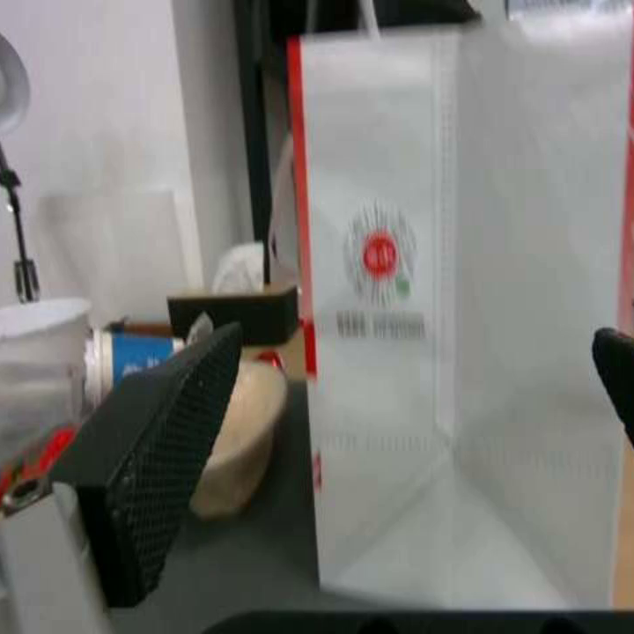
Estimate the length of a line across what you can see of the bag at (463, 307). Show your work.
True size ≈ 18.7 cm
Edge pixels: (302, 307), (630, 307)
Size in the image = 630 − 302 = 328 px
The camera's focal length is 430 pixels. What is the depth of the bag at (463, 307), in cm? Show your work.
Distance from the camera = focal length × true size / size in the image = 430 × 18.7 / 328 = 24.5 cm
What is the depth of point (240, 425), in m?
0.47
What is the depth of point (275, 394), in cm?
45.1
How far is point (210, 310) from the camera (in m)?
0.79
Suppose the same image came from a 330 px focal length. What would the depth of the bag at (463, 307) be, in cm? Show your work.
Distance from the camera = focal length × true size / size in the image = 330 × 18.7 / 328 = 18.8 cm
